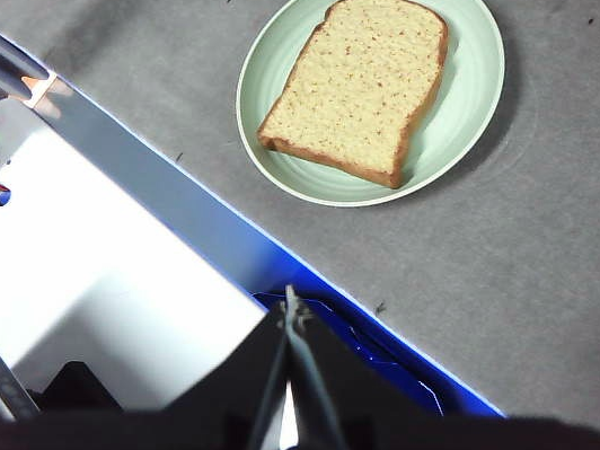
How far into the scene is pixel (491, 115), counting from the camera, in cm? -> 34.0 centimeters
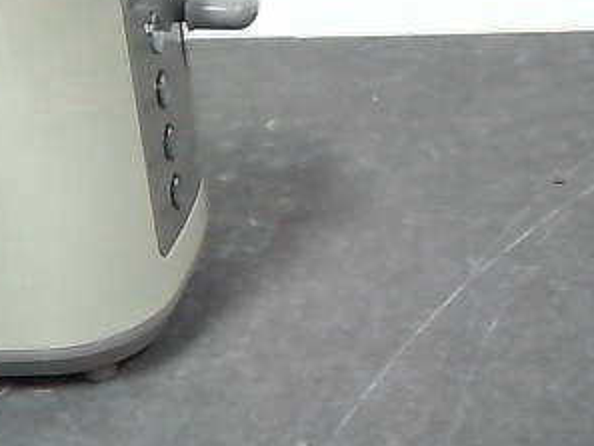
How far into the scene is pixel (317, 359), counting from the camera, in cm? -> 36.4 centimeters
